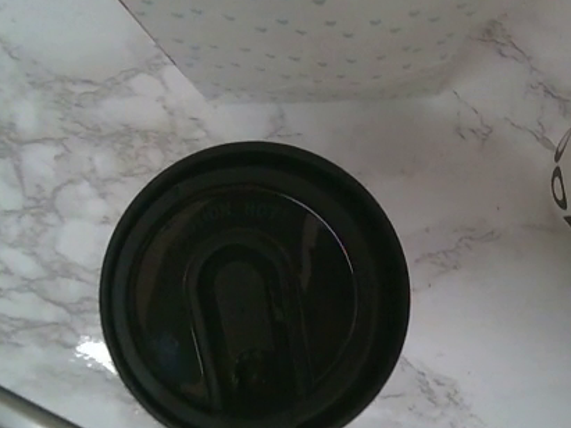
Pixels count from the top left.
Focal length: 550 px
**The takeout coffee near <254, 298> is how far from the camera?**
Around 5.6 in.

**The spot at <247, 166> is how far from the camera?**
Around 6.0 in.

**The spot at <246, 296> is how far from the camera?**
Around 5.7 in.

**The spot at <393, 250> is how far from the camera?**
Around 5.9 in.

**The spot at <82, 307> is how far from the camera?**
Around 10.9 in.

**The spot at <328, 239> is how far from the camera?**
Around 5.6 in.

**Can you tell me whether the paper bag near <310, 4> or the spot at <460, 235> is closer to the camera?**
The paper bag near <310, 4>.

